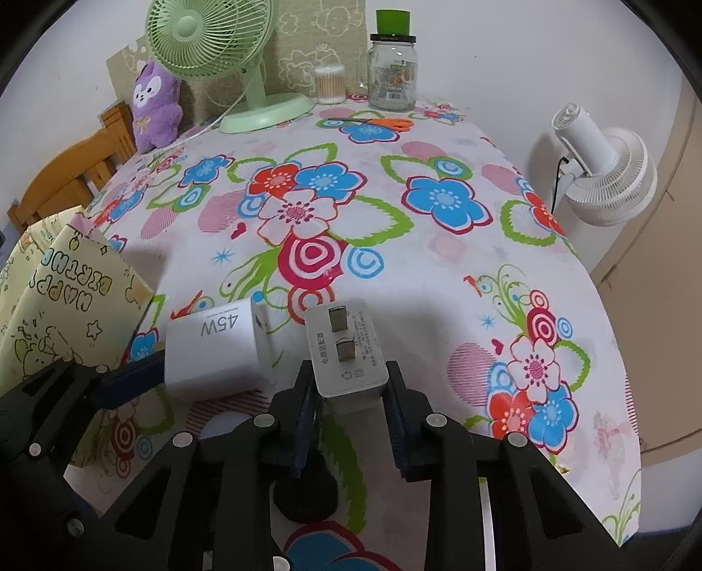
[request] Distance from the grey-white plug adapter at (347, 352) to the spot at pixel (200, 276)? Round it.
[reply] around 14 cm
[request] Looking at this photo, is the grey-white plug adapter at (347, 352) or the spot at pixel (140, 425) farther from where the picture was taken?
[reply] the spot at pixel (140, 425)
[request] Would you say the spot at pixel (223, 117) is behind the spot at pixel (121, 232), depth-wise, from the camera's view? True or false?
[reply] true
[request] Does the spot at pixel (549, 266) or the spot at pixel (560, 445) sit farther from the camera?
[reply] the spot at pixel (549, 266)
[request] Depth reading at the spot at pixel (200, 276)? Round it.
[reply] around 18 cm
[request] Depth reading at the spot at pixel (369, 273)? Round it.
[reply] around 17 cm
